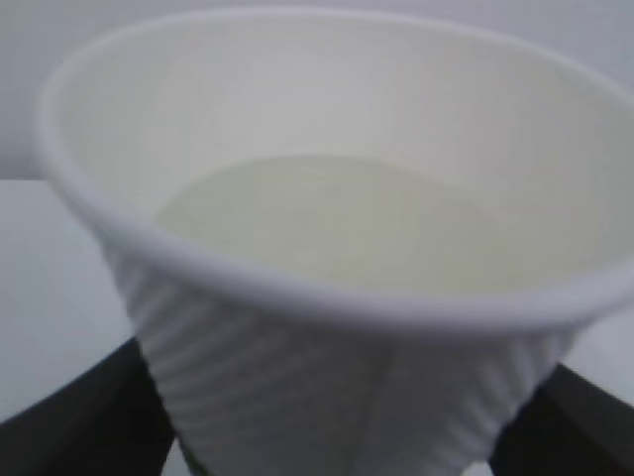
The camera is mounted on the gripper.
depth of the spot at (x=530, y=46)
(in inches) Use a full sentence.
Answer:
The camera sees the spot at (x=530, y=46) at a depth of 9.6 inches.
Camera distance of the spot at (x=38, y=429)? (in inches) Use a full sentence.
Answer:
The distance from the camera to the spot at (x=38, y=429) is 2.8 inches.
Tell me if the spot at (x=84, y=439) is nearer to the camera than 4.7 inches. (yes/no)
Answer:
yes
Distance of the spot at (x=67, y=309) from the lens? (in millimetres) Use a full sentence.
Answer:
From the lens, the spot at (x=67, y=309) is about 183 millimetres away.
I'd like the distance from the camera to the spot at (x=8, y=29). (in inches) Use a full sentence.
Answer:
The range from the camera to the spot at (x=8, y=29) is 8.7 inches.
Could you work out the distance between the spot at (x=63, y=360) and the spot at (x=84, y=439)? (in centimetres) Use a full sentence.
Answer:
The spot at (x=84, y=439) lies at a distance from the spot at (x=63, y=360) of about 11.0 centimetres.
